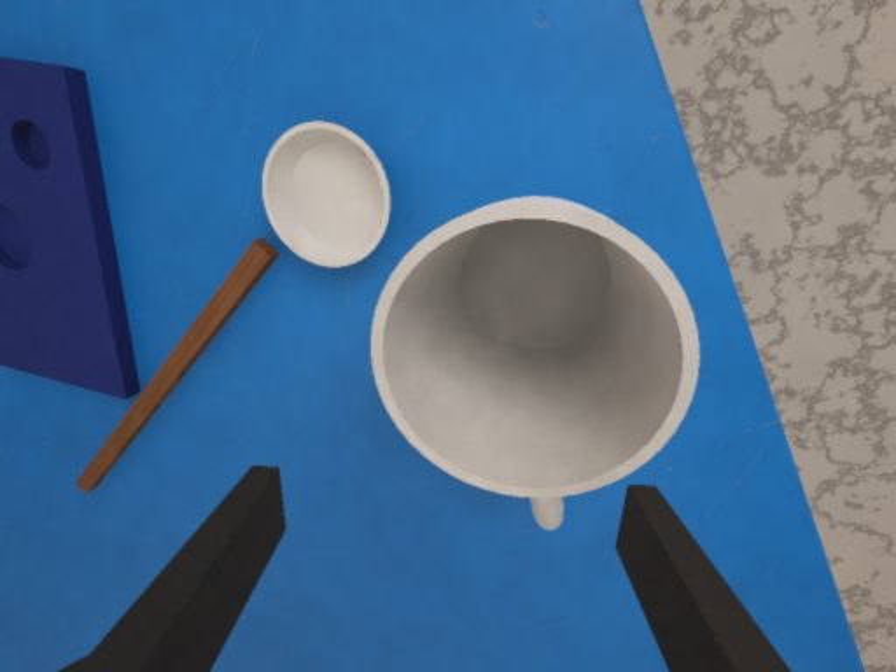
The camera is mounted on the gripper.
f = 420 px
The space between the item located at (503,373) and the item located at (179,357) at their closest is 10 centimetres.
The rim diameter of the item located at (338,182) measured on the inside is 6 centimetres.
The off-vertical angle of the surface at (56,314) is 90 degrees.
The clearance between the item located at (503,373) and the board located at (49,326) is 21 centimetres.
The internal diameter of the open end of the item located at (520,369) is 8 centimetres.
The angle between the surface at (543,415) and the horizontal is 88 degrees.
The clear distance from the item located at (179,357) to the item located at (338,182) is 2 centimetres.
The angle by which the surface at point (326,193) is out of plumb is 90 degrees.
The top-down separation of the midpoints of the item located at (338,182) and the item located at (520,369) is 10 centimetres.
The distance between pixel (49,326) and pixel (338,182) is 23 centimetres.
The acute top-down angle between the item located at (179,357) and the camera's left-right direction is 45 degrees.
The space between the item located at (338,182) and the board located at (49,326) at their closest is 11 centimetres.
